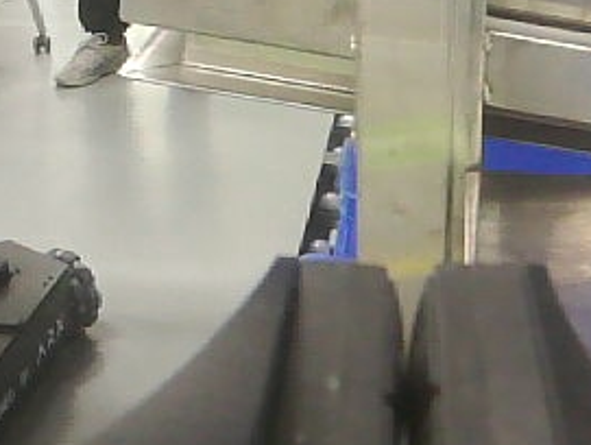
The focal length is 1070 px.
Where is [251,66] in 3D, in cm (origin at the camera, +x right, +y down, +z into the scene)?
(-2.4, -8.4, 58.2)

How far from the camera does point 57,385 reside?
1636 mm

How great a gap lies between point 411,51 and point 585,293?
0.138 metres

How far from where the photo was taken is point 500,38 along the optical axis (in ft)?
1.686

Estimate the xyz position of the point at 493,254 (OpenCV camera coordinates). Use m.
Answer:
(0.086, 0.014, 0.470)

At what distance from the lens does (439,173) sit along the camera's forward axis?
1.740 ft

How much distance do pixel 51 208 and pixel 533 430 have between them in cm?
225.2

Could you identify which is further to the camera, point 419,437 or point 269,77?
point 269,77

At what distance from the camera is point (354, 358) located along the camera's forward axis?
98 millimetres

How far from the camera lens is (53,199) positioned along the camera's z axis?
231.2 centimetres

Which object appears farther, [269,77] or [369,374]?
[269,77]

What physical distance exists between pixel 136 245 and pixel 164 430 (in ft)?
6.510

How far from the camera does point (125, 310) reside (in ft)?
5.985

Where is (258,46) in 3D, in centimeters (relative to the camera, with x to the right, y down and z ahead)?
(-2.1, -9.4, 57.7)

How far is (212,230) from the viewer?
6.949 ft

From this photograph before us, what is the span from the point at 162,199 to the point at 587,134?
1.787 m

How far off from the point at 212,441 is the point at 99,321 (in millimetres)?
1750

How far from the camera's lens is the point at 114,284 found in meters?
1.906

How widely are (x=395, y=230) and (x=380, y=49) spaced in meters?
0.094

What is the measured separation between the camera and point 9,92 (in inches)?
115.63
